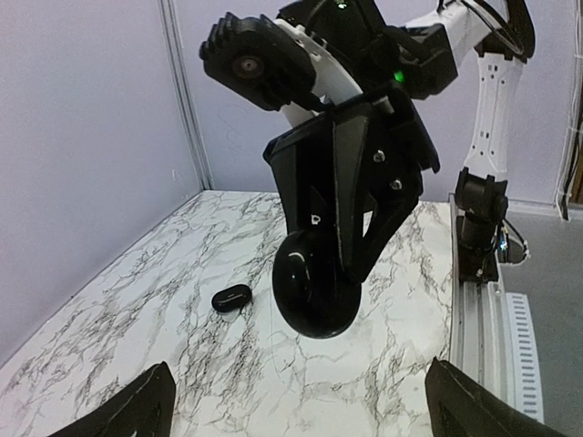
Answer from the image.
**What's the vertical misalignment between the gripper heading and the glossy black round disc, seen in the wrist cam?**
up 0.010 meters

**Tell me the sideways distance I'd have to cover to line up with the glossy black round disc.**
right 0.008 meters

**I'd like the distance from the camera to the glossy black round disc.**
0.118 meters

